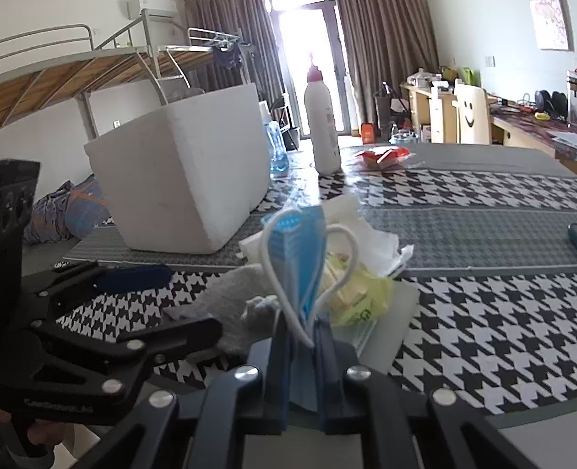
What depth would a depth sensor at the camera report for the surface at (x=280, y=16)? Report lengths in cm. Answer: That's 305.0 cm.
Tell me the distance between the surface at (x=251, y=407) and the surface at (x=231, y=247). Report lengths in cm. Answer: Estimated: 23.8 cm.
the depth at the surface at (x=514, y=77)? Report lengths in cm. Answer: Maybe 115.2 cm.
From where the camera stands, is the surface at (x=101, y=350) or the surface at (x=364, y=84) closer? Answer: The surface at (x=101, y=350) is nearer.
